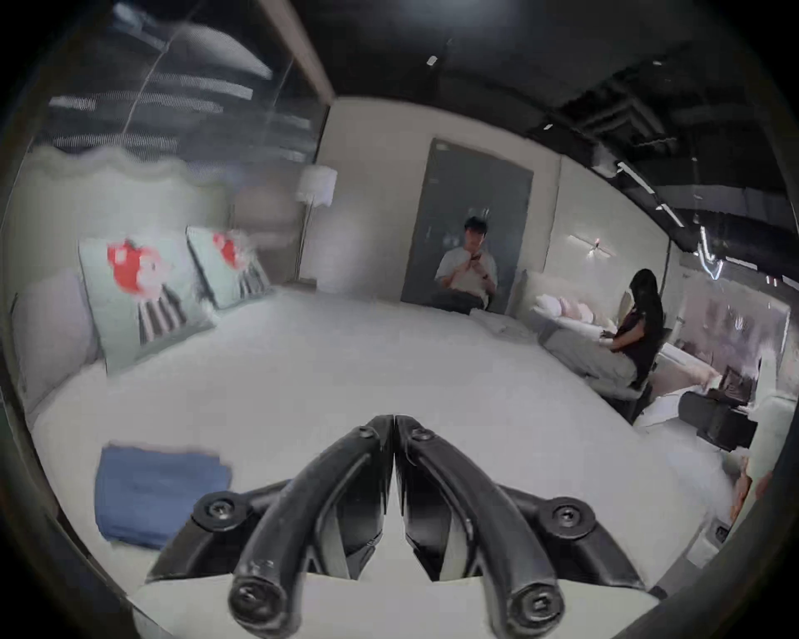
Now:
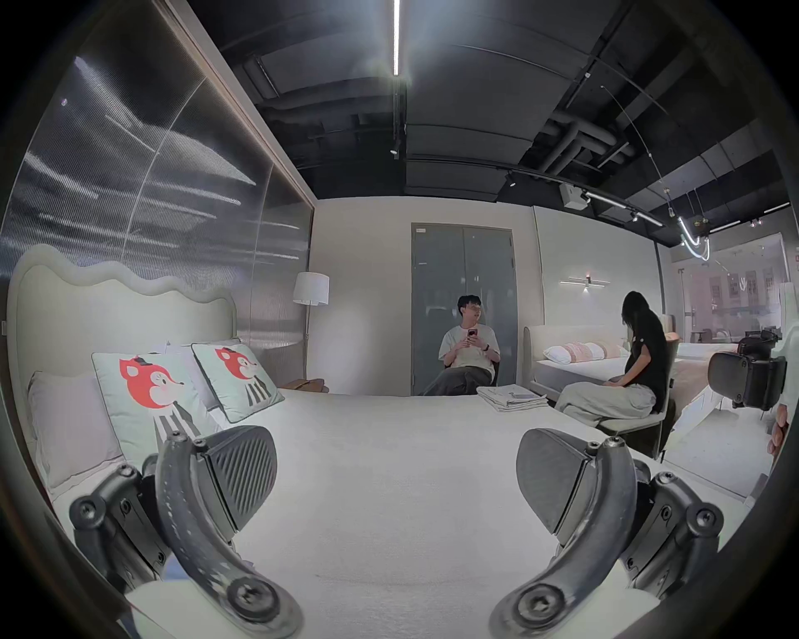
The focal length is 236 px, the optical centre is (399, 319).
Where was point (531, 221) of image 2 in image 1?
[555, 169]
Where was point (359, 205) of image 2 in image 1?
[379, 111]
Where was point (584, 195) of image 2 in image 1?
[616, 164]
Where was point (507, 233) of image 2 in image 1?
[528, 174]
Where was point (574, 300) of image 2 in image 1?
[577, 259]
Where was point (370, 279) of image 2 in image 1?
[378, 186]
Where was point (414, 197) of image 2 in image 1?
[440, 113]
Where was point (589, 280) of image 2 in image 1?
[597, 245]
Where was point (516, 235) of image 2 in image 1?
[536, 179]
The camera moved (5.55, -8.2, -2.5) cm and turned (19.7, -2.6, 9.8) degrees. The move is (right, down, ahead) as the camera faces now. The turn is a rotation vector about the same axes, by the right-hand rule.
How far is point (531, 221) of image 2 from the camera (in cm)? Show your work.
Same point in image 1: (555, 169)
Lens distortion: too large to triangulate
Depth by eye: about 298.9 cm
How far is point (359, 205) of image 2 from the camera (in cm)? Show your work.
Same point in image 1: (379, 111)
Lens distortion: too large to triangulate
Depth by eye: about 304.0 cm
